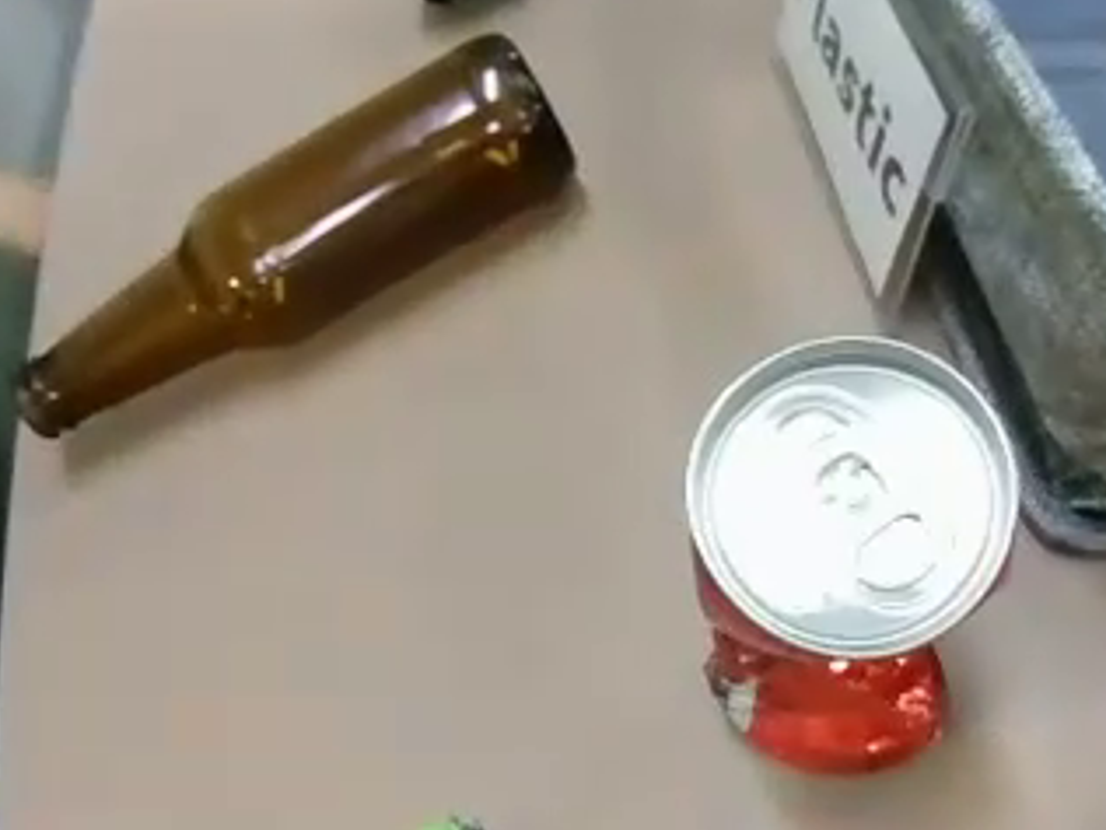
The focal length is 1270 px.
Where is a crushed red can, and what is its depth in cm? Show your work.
Location: (848, 464)
Edge pixels: (698, 555), (1006, 555)
Apparent size = 1006 - 698 = 308 px
True size ≈ 4.7 cm
Depth = focal length * true size / apparent size = 1270 * 4.7 / 308 = 19.4 cm
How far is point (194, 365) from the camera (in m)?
0.39
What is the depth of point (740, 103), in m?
0.40
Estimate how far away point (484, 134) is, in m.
0.36
